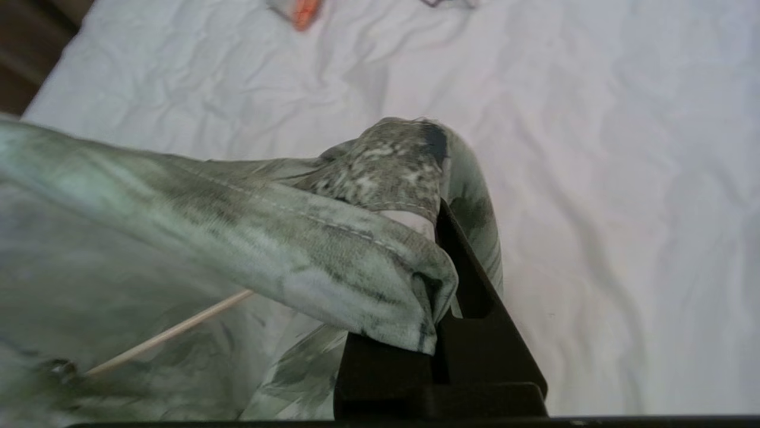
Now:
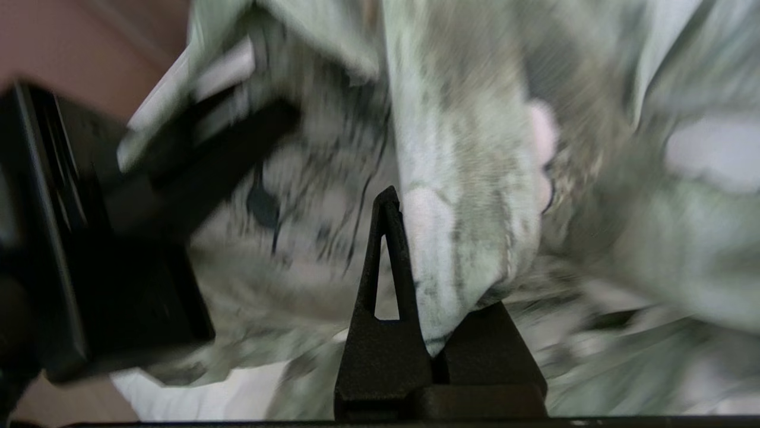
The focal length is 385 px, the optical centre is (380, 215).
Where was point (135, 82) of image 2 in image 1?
out of view
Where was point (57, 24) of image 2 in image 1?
out of view
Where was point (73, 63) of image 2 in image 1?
out of view
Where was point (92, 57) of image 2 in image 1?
out of view
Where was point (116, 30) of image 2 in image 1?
out of view
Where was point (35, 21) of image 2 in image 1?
out of view
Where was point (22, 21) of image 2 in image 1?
out of view
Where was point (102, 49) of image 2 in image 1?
out of view
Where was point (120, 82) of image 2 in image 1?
out of view
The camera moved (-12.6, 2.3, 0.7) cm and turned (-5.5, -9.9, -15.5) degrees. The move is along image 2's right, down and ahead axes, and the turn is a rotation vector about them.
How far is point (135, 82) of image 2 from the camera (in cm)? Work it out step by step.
Match in image 1: out of view, so can't triangulate
Estimated depth ~ 115.8 cm
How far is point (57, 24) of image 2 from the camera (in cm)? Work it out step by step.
Match in image 1: out of view, so can't triangulate
Estimated depth ~ 97.9 cm
